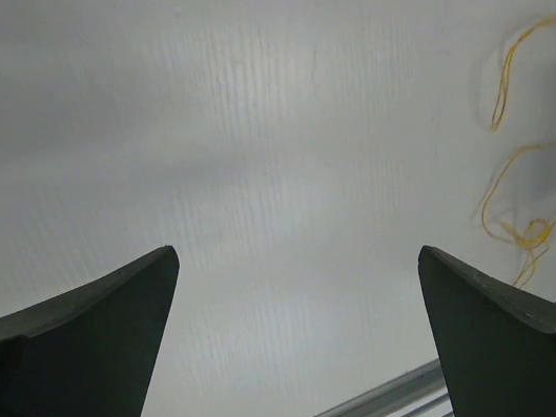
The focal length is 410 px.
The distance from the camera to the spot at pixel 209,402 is 29 centimeters.
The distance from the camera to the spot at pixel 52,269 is 22 centimeters.
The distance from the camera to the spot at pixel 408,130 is 28 centimeters.
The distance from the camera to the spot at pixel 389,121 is 27 centimeters.
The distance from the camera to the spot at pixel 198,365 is 28 centimeters.
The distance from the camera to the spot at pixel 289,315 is 29 centimeters.
